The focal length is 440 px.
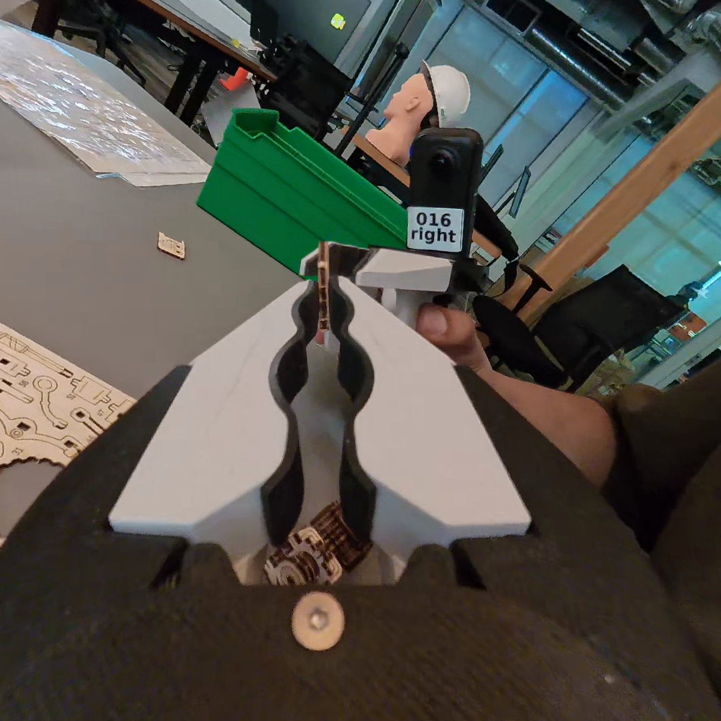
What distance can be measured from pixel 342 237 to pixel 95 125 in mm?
282

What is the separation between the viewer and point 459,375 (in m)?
0.095

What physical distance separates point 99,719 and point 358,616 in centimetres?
2.7

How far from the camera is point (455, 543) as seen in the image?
0.219 feet

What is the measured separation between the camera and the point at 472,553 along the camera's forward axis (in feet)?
0.215

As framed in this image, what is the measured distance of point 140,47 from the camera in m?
3.973

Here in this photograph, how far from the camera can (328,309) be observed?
5.16 inches

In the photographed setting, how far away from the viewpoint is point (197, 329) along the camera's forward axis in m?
0.290

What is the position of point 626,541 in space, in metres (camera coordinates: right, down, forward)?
(0.037, 0.025, 0.068)

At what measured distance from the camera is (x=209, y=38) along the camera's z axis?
211.3 centimetres

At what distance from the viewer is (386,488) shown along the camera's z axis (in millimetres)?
72

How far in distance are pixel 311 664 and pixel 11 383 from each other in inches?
7.65

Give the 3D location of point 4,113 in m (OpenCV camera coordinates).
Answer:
(-0.292, -0.204, 0.320)

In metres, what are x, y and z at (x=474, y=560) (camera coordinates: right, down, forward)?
(0.015, 0.027, 0.064)

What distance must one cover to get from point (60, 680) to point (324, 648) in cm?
2.8

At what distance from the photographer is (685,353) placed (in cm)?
341.8
